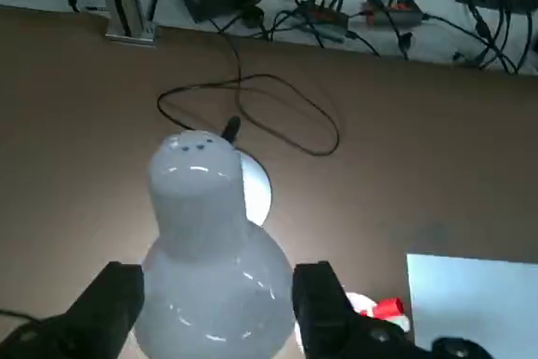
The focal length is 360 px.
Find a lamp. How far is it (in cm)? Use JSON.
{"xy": [216, 317], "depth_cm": 19.7}
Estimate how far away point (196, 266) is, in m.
0.199
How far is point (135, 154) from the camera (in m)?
0.525
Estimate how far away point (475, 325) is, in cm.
48.1
